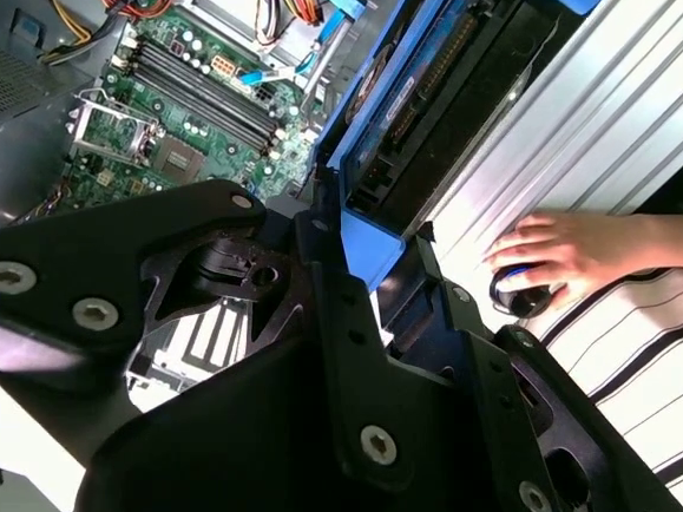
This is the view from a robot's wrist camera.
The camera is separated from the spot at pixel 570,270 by 46.0 centimetres.
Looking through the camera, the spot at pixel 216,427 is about 6.4 centimetres away.
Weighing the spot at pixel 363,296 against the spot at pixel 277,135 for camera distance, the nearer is the spot at pixel 363,296.
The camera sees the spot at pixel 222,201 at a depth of 10.3 centimetres.
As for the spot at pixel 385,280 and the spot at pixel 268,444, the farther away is the spot at pixel 385,280.
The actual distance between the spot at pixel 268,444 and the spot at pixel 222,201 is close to 5.7 centimetres.
